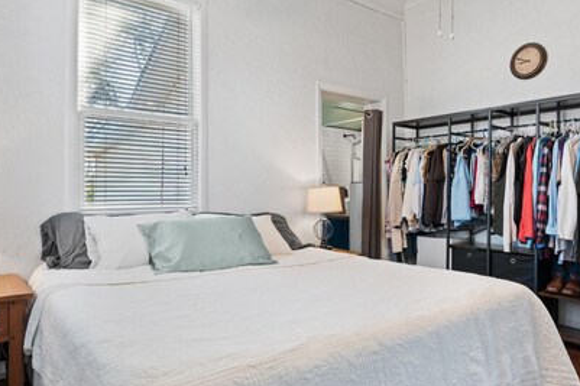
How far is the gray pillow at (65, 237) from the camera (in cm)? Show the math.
Endpoints: (64, 212), (64, 269)
Actual span ≈ 32.2 cm
Span in pixels = 269 - 212 = 57 px
Focal length ≈ 440 px
Depth = focal length · actual span / span in pixels = 440 · 32.2 / 57 = 248.6 cm
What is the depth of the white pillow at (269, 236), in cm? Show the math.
Endpoints: (257, 215), (283, 255)
Actual span ≈ 32.7 cm
Span in pixels = √((283 - 257)² + (255 - 215)²) = 48 px
Depth = focal length · actual span / span in pixels = 440 · 32.7 / 48 = 299.8 cm
